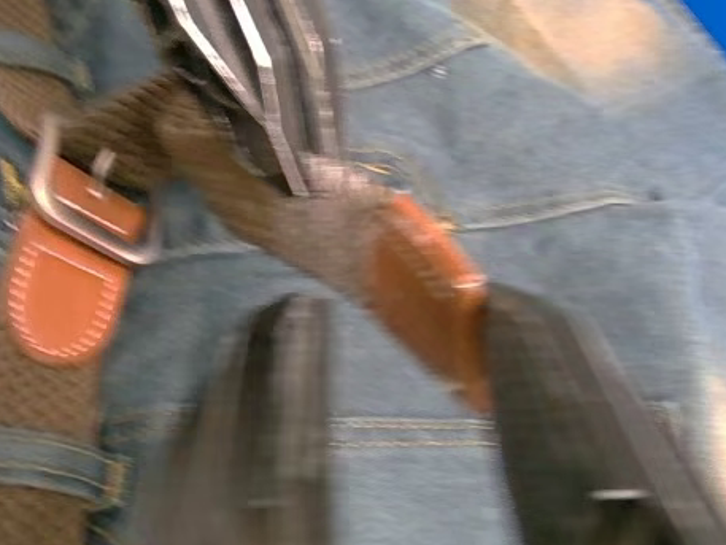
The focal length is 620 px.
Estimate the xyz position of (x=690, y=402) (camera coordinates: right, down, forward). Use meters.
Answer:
(0.127, 0.050, 0.243)

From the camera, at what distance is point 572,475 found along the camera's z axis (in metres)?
0.06

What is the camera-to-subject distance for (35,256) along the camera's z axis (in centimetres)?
16.7

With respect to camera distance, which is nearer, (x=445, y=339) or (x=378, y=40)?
(x=445, y=339)

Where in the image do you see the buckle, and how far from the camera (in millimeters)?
(88,210), 180 millimeters

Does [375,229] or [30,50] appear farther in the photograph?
[30,50]

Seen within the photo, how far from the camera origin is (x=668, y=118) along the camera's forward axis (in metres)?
0.36

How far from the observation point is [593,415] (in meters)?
0.07

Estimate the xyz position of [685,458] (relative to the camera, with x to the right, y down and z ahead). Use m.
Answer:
(0.033, 0.019, 0.063)

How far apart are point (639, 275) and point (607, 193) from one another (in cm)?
4.9

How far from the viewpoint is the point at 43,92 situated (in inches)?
7.87

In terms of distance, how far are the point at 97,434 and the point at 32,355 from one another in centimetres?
2.7

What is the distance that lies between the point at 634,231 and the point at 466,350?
0.22 m

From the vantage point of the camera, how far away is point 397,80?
29.3 centimetres

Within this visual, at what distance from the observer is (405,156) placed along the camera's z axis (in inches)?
10.58

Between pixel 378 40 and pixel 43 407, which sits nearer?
pixel 43 407

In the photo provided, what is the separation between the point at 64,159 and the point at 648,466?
0.580ft

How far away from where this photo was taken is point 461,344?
0.312 feet
